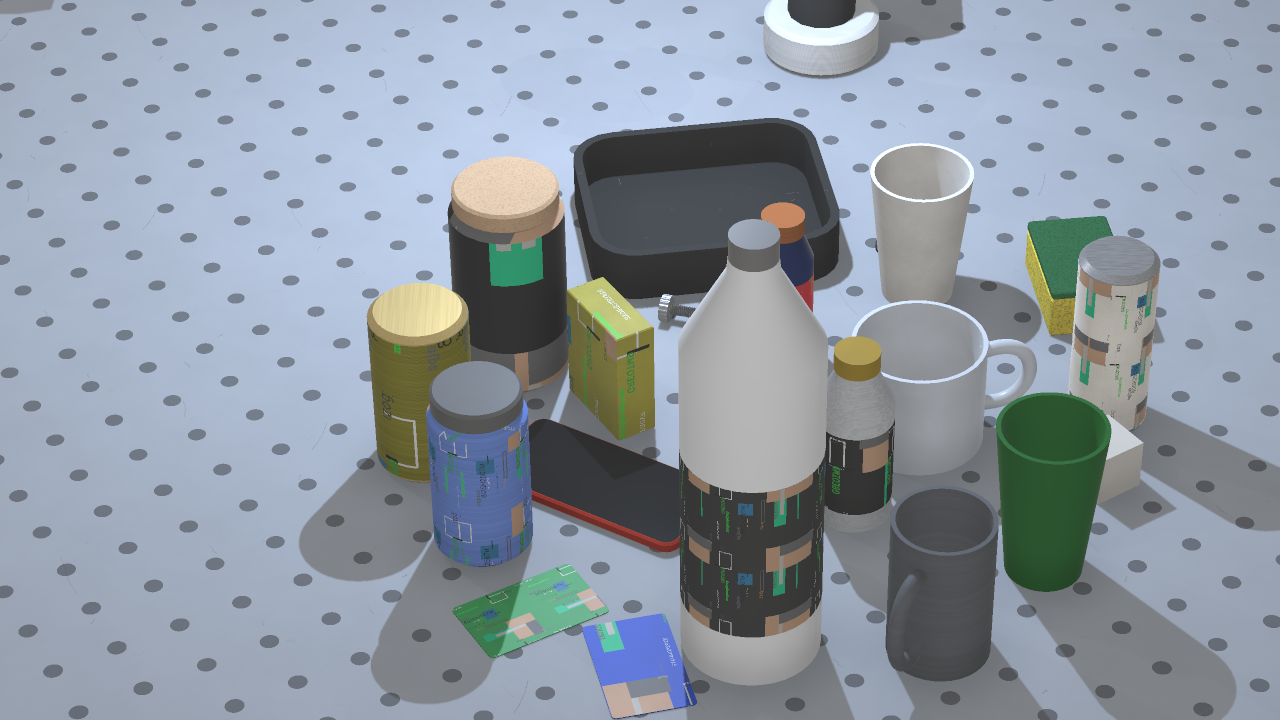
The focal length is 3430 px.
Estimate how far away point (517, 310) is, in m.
2.30
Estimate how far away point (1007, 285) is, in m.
2.44
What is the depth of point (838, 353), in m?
2.17
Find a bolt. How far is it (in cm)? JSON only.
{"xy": [672, 309], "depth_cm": 240.5}
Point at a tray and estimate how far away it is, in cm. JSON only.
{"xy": [692, 199], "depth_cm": 252.5}
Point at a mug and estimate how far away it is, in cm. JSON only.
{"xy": [939, 381], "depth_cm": 223.0}
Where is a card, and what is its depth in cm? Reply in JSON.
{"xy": [530, 610], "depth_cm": 217.4}
